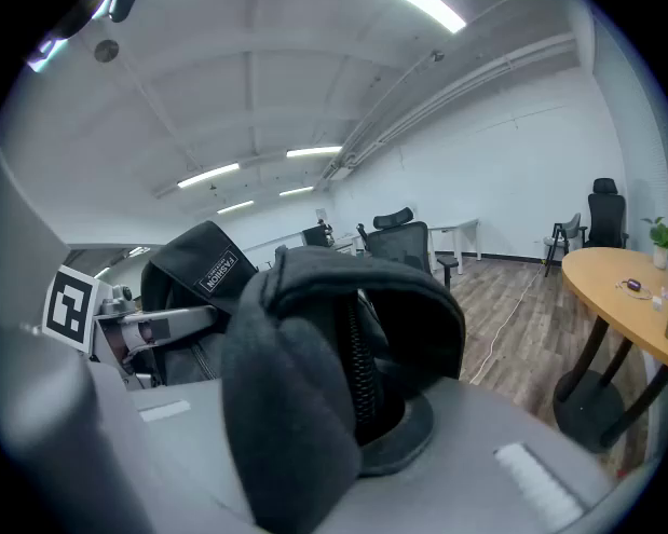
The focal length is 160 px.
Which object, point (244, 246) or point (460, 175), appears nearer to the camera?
point (460, 175)

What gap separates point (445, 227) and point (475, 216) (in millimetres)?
958

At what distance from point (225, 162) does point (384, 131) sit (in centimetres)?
390.5

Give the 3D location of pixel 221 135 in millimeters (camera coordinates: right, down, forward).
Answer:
(-2278, -2674, 2407)

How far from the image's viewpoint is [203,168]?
3.112 metres

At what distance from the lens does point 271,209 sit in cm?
577.4

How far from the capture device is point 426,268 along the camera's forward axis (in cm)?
121.1

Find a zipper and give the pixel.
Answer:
(365,370)

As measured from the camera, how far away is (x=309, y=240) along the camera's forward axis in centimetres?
286.7

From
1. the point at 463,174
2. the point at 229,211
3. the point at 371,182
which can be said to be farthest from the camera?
the point at 229,211

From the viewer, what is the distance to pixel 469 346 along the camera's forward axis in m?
0.987

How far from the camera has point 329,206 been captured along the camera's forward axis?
247.30 inches

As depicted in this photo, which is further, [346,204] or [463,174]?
[346,204]

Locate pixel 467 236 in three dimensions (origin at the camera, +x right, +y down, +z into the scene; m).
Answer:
(2.540, -0.588, 2.561)

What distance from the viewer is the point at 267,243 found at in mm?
5762

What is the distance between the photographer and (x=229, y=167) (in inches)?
99.99

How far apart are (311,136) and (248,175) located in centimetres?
219.9

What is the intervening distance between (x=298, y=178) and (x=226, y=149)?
2964 mm
